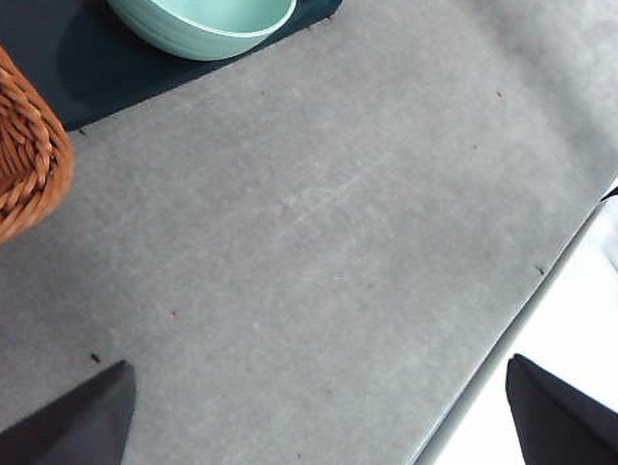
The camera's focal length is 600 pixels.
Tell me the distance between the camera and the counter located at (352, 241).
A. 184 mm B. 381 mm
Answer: B. 381 mm
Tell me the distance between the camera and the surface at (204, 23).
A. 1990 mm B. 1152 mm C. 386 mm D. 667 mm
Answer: C. 386 mm
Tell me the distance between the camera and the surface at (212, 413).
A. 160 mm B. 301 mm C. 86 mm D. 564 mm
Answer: B. 301 mm
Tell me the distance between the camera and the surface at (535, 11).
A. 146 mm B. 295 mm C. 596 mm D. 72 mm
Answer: C. 596 mm
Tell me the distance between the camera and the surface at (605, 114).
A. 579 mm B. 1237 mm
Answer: A. 579 mm
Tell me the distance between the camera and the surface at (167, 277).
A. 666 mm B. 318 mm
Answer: B. 318 mm
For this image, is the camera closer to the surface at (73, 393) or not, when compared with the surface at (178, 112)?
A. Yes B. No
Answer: A. Yes
